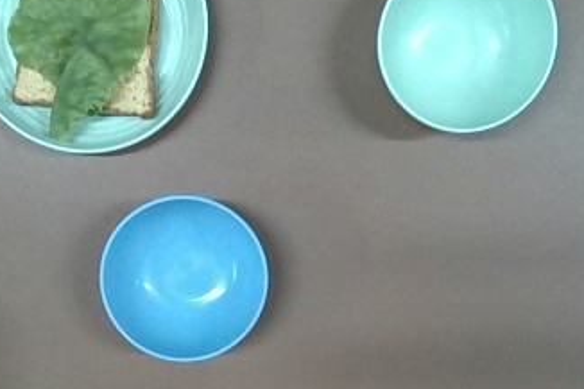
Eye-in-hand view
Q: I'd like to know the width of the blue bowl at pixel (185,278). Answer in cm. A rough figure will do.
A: Roughly 14 cm.
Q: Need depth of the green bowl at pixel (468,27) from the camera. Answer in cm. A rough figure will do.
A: It's about 56 cm away.
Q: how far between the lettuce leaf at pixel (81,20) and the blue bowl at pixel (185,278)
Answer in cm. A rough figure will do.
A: Approximately 22 cm.
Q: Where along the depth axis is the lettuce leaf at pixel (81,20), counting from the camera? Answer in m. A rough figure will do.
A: Its depth is about 0.54 m.
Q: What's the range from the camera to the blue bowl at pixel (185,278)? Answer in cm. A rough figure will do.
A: Approximately 60 cm.
